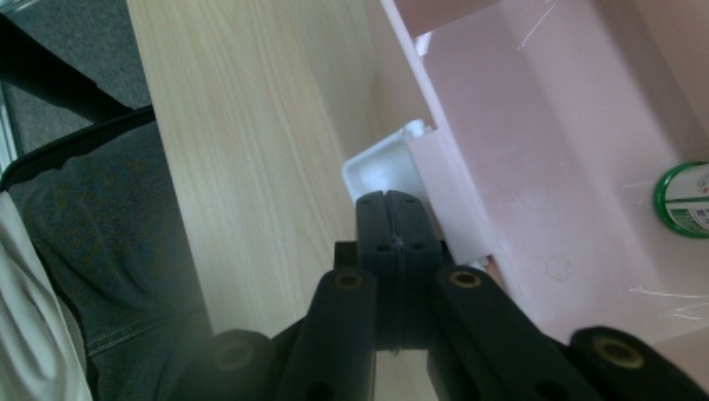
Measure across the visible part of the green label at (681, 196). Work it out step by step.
Real size ≈ 3.6 cm
Opposite edges: (681, 164), (681, 234)
Size in the image = 234 − 164 = 70 px
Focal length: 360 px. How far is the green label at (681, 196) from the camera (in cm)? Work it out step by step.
Depth = focal length × real size ÷ size in the image = 360 × 3.6 ÷ 70 = 18.5 cm
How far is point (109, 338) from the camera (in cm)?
30.5
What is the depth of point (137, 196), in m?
0.310
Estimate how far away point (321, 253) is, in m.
0.218
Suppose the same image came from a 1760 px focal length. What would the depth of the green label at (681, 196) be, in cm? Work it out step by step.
Depth = focal length × real size ÷ size in the image = 1760 × 3.6 ÷ 70 = 90.5 cm
